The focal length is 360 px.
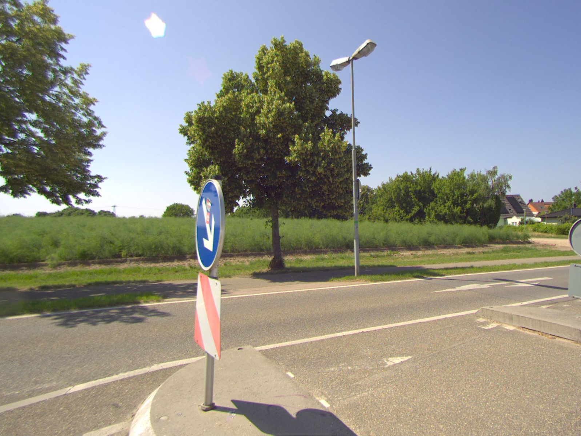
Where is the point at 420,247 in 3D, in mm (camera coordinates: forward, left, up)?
(24332, -8993, -1954)

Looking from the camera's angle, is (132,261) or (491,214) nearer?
(132,261)

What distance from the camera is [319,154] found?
11.2 metres

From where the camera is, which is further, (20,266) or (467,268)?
(20,266)

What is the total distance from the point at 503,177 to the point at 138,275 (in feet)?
226

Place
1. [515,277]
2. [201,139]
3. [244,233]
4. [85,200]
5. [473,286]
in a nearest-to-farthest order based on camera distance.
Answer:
[473,286] < [515,277] < [85,200] < [201,139] < [244,233]

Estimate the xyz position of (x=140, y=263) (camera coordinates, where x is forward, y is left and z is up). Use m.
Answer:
(16.01, 6.57, -1.92)

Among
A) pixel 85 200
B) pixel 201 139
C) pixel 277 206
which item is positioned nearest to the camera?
pixel 85 200

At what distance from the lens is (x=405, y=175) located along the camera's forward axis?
242 ft

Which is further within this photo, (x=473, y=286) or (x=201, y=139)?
(x=201, y=139)

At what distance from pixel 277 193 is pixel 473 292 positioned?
8090 millimetres

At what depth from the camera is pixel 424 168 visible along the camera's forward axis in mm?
76231

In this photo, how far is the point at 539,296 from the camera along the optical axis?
7.07 metres

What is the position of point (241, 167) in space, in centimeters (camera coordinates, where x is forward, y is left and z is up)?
(1226, 165, 166)

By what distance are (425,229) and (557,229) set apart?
112 feet

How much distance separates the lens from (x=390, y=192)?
2890 inches

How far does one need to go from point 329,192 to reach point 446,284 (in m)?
4.68

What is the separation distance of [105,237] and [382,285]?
15712mm

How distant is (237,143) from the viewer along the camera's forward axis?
11.7m

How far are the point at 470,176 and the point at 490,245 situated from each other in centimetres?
4753

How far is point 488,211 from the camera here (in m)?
64.2

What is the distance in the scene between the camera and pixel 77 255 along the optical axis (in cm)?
1672

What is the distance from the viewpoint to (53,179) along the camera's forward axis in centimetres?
1046
